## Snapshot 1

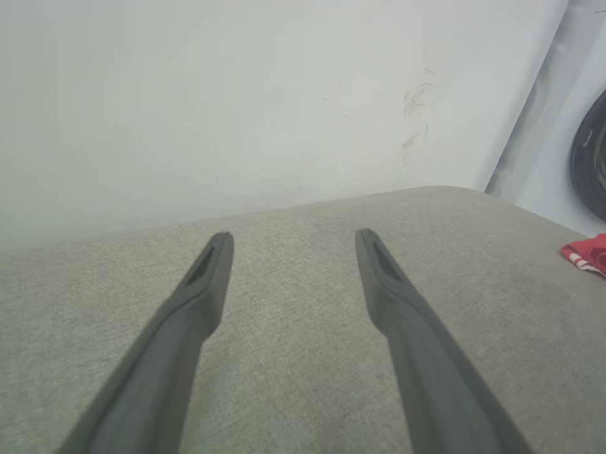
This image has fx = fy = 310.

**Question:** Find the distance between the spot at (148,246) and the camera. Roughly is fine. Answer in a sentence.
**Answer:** The range from the camera to the spot at (148,246) is 25cm.

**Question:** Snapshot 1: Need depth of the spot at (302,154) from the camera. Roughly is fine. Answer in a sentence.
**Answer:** The estimated depth of the spot at (302,154) from the camera is 54cm.

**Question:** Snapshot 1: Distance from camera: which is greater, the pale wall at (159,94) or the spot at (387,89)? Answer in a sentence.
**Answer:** Depth comparison of the pale wall at (159,94) and the spot at (387,89): the farther is the spot at (387,89).

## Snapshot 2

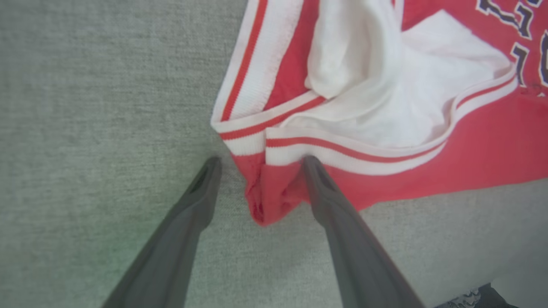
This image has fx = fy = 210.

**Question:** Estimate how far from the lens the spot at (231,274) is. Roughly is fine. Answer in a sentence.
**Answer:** Seen from the camera, the spot at (231,274) lies at a depth of 11cm.

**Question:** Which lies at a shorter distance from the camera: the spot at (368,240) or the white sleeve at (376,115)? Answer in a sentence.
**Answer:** Checking the spot at (368,240) against the white sleeve at (376,115), the one with less depth is the spot at (368,240).

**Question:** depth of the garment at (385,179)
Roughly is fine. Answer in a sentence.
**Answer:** The estimated depth of the garment at (385,179) from the camera is 11cm.

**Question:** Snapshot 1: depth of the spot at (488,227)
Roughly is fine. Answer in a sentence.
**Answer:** The camera is separated from the spot at (488,227) by 37cm.

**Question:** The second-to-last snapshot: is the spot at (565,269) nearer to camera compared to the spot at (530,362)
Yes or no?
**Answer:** no

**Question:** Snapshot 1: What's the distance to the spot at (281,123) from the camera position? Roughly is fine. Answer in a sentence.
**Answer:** The spot at (281,123) sits 49cm from the camera.

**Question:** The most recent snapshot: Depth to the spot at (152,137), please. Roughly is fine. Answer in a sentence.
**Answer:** Measured from the camera, the spot at (152,137) is 9cm away.

